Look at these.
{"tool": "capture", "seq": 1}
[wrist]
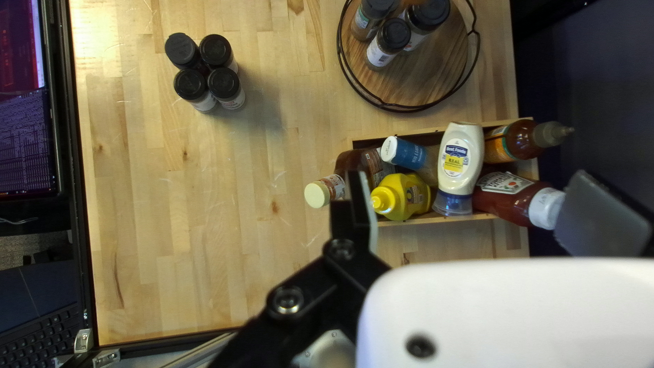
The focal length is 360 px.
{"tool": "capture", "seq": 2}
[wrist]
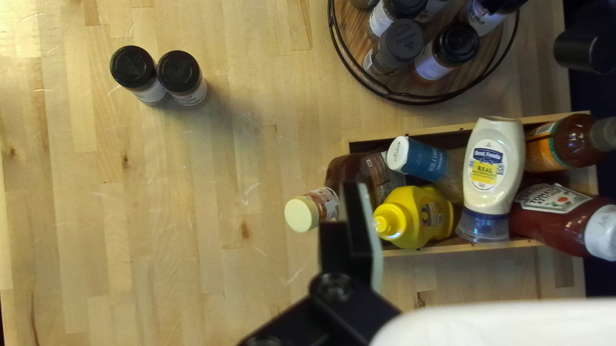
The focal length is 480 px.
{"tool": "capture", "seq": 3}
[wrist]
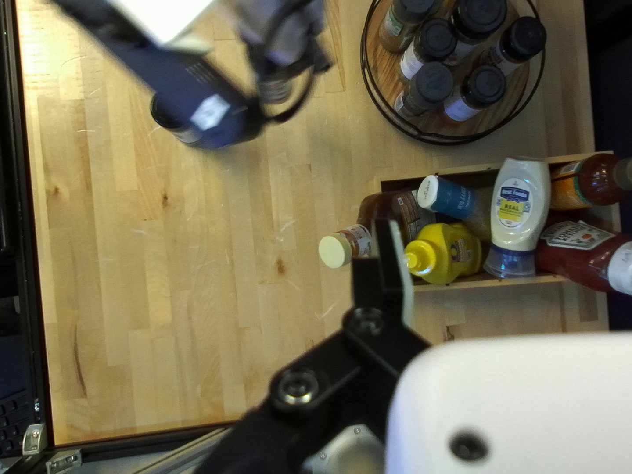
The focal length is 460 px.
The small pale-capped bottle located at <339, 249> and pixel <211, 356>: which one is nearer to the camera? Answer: small pale-capped bottle located at <339, 249>
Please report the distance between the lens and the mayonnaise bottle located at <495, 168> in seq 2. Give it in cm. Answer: 51.3
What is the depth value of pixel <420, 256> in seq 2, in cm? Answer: 63.7
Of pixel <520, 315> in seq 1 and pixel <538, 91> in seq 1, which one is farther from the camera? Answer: pixel <538, 91> in seq 1
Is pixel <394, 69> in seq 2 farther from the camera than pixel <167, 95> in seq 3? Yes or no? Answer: yes
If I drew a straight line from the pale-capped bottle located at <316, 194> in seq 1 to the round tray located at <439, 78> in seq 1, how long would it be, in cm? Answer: 33.0
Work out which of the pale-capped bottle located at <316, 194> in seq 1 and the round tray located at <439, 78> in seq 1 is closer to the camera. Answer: pale-capped bottle
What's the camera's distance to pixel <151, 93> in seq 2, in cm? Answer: 54.3
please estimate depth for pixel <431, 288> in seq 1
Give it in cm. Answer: 8.5
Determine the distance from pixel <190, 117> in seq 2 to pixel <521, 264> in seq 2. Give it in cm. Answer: 48.6
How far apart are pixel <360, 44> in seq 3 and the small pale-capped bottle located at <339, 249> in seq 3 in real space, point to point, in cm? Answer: 30.7
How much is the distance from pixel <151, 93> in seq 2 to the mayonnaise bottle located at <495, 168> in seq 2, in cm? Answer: 38.8
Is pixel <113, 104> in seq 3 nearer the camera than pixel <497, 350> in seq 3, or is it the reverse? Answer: pixel <497, 350> in seq 3
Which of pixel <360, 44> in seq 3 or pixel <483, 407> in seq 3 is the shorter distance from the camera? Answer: pixel <483, 407> in seq 3
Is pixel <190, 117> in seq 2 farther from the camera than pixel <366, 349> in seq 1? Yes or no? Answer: yes
